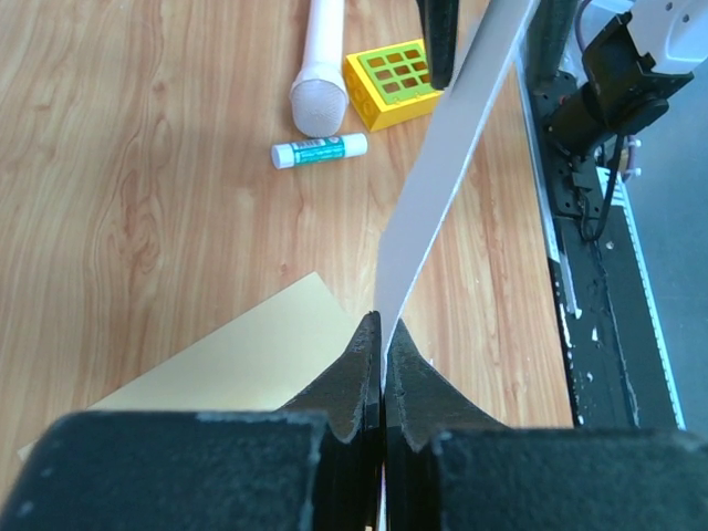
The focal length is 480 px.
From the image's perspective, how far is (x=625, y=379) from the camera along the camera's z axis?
44.4cm

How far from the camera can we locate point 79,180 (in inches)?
14.03

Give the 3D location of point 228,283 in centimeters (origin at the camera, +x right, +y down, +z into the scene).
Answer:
(-9.2, 1.4, 36.3)

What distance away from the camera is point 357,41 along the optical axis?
48.9 cm

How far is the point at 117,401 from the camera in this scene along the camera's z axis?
315mm

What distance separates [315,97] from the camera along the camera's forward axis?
15.65 inches

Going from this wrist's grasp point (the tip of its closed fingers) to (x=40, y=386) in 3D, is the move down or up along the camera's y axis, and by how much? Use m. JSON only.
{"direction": "down", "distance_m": 0.056}

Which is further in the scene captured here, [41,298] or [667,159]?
[667,159]

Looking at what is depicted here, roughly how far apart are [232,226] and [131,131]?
4.23 inches

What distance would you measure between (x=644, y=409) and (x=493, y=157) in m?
0.29

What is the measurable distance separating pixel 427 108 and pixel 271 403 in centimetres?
31.1

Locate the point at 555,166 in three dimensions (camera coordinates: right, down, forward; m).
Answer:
(0.221, -0.108, 0.508)

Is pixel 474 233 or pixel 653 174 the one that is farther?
pixel 653 174

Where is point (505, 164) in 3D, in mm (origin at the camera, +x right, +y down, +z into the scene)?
(160, -107, 496)

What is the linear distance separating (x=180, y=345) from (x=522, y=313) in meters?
0.29

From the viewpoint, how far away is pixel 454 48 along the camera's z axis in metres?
0.13

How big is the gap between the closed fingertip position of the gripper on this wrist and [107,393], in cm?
24.3

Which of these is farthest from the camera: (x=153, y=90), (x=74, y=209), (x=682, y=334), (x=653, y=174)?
(x=653, y=174)

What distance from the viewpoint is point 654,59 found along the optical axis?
385 millimetres

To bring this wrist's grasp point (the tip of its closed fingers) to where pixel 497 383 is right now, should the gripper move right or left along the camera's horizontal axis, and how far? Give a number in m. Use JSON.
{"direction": "right", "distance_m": 0.114}

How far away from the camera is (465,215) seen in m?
0.46

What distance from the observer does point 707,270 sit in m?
0.54

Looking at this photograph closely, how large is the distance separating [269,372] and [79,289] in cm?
13.8

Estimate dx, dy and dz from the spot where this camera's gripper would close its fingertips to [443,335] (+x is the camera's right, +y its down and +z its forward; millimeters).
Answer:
(67, 41, 254)

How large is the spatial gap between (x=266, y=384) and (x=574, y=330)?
0.30 meters

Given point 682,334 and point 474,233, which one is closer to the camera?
point 474,233

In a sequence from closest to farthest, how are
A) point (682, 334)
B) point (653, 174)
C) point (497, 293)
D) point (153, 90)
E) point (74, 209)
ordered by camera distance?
point (74, 209)
point (153, 90)
point (497, 293)
point (682, 334)
point (653, 174)
